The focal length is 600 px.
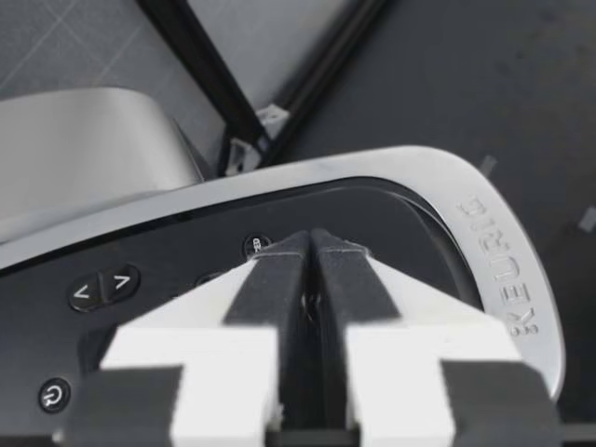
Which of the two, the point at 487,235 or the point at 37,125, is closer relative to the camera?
the point at 487,235

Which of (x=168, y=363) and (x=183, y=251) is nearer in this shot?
(x=168, y=363)

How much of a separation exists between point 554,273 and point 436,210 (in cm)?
30.3

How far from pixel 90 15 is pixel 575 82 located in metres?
0.369

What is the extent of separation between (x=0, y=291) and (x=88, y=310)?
2.9 centimetres

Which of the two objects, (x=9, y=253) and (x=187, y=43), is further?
(x=187, y=43)

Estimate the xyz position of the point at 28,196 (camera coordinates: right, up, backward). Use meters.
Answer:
(-0.095, 0.008, -0.196)

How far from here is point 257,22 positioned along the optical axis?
42.6 centimetres

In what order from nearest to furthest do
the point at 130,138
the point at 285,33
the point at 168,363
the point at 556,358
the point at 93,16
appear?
1. the point at 168,363
2. the point at 556,358
3. the point at 130,138
4. the point at 93,16
5. the point at 285,33

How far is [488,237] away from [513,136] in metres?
0.330

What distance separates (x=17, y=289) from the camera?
17.1 centimetres

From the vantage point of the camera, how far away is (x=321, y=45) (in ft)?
1.742

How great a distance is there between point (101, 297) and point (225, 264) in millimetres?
36

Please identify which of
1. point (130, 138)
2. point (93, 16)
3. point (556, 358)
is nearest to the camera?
point (556, 358)

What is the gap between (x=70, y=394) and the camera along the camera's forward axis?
0.530ft

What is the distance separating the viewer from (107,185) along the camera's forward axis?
0.197 metres

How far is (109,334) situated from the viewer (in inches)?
6.48

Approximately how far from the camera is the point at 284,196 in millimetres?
177

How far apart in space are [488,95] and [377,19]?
0.415ft

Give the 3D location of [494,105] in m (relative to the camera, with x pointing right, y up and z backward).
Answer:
(0.146, 0.094, -0.488)

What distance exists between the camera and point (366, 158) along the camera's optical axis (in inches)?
7.20

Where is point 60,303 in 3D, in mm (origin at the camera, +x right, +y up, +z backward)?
(-72, -23, -168)

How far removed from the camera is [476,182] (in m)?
0.181
